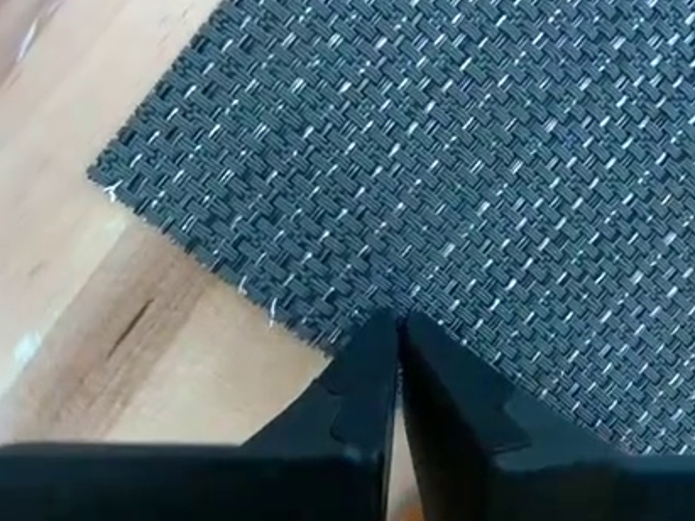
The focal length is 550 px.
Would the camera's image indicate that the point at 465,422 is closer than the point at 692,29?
Yes

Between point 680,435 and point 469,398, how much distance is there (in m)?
0.073

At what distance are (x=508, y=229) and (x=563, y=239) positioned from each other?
0.038 ft

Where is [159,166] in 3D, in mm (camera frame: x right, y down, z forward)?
(-32, -16, 93)

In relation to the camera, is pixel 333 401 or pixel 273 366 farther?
pixel 273 366

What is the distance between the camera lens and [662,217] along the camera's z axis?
10.6cm

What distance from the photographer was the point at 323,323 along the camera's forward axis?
102 mm

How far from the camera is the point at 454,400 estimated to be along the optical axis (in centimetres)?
7.0

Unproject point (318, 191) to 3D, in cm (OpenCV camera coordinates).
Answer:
(-0.5, -1.2, 9.7)

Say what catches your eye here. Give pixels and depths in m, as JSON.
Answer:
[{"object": "dark grey woven rectangular placemat", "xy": [612, 161], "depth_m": 0.103}]

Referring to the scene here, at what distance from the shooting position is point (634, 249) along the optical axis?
0.349 feet

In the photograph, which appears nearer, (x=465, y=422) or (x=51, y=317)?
(x=465, y=422)

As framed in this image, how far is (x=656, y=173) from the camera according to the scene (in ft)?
0.340

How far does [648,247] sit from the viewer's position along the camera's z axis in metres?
0.106

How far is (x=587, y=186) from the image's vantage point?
103 millimetres

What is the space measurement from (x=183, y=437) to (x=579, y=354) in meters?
0.079

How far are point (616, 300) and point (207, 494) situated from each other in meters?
0.096

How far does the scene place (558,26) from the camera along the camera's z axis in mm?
97
